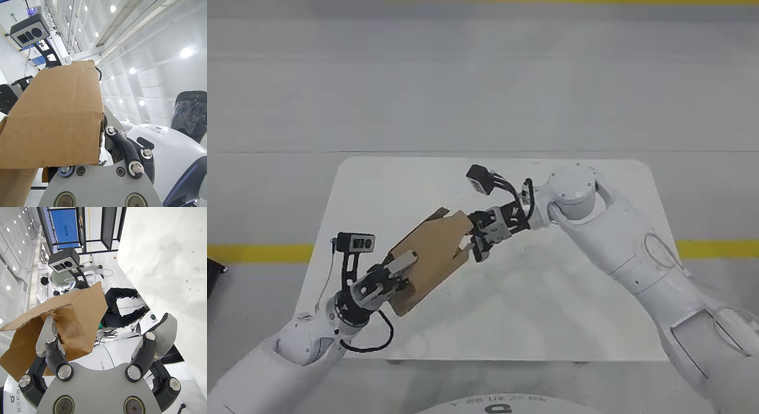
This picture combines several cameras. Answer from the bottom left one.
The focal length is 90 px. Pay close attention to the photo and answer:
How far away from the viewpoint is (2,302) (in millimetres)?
2998

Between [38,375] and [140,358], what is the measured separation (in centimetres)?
7.9

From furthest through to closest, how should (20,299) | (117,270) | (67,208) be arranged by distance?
(20,299), (67,208), (117,270)

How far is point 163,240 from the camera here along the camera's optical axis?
9.69 inches

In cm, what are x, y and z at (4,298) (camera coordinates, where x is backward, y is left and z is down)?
(-310.7, 349.7, -40.0)

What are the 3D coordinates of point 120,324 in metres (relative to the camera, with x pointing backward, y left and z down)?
(-1.154, -0.181, 0.177)

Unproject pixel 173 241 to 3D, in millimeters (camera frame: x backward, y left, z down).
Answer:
(-222, -176, -176)

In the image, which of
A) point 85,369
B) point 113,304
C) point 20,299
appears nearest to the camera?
point 85,369

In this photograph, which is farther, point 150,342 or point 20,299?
point 20,299

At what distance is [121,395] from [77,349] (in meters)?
0.102

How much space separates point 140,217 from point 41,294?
5.139 metres

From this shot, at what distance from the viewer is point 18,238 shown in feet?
12.137

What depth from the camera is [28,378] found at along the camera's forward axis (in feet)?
0.209

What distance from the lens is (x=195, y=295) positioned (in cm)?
21.0

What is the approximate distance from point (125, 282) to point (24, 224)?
5817 millimetres

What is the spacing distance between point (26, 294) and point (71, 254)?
516.9cm

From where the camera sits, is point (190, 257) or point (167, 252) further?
point (167, 252)

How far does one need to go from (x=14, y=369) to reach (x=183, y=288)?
0.362 metres

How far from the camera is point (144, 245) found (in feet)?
1.025

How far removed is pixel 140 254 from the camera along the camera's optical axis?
34.1cm

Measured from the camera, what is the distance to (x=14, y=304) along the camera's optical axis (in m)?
3.458

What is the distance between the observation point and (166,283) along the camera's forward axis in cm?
27.6

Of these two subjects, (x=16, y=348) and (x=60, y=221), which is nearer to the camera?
(x=16, y=348)
